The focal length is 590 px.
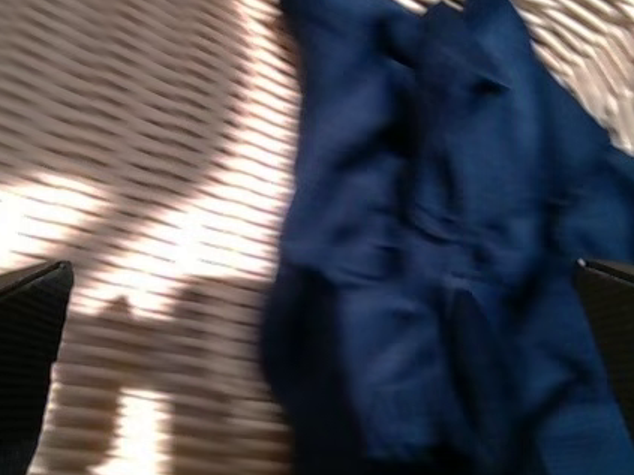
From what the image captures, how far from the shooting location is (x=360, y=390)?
0.136 metres

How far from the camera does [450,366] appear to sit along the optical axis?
0.462ft

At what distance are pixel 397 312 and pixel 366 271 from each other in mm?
12

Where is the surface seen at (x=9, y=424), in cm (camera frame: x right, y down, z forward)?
(-4.4, 2.7, 8.0)

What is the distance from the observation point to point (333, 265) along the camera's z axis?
0.147 m

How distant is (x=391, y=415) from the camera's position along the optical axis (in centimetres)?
13.5

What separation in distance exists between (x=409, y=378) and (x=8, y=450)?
87 millimetres

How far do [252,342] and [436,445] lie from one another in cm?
5.7

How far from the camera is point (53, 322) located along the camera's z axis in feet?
0.320

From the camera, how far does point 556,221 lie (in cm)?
15.6

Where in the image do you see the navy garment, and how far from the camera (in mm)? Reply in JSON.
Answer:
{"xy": [451, 253], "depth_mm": 147}

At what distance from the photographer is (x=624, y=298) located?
0.092 meters

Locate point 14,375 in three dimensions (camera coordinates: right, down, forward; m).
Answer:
(-0.044, 0.020, 0.083)

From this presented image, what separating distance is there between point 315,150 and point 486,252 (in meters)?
0.050

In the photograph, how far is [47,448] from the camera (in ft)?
0.460
